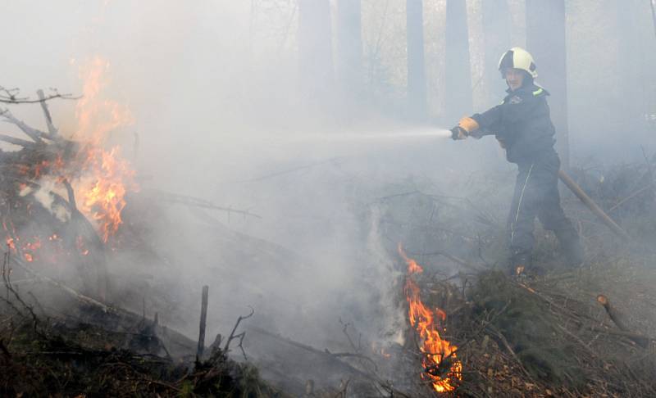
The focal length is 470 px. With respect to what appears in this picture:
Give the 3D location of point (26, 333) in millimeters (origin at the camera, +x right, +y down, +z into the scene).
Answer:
(-2156, 965, 3363)

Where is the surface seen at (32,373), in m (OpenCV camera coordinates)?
(-1.81, 1.07, 2.88)

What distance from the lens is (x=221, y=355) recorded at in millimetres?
3014

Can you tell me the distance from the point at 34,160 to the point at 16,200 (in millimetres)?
425

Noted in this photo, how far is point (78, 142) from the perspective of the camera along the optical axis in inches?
179

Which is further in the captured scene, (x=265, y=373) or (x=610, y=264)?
(x=610, y=264)

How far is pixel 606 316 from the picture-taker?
15.2ft

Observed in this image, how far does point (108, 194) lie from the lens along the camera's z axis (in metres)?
4.59

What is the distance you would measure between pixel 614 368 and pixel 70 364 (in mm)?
4123

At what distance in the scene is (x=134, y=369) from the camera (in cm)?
299

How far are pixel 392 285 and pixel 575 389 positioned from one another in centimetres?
175

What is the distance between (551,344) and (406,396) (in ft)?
4.97

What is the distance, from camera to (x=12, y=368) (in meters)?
2.73

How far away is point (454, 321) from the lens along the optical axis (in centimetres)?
424

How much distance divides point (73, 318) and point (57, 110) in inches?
168

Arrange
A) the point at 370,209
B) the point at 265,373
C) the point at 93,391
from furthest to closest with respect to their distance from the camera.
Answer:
the point at 370,209, the point at 265,373, the point at 93,391

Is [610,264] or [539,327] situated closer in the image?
[539,327]

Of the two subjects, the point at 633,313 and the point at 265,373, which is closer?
the point at 265,373

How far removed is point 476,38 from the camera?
28.1 metres

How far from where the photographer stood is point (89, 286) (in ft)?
12.9

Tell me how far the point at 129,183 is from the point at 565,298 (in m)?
4.63

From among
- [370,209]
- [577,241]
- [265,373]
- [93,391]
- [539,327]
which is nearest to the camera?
[93,391]

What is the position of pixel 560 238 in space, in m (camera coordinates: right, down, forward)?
(2.94, 0.50, 5.94)
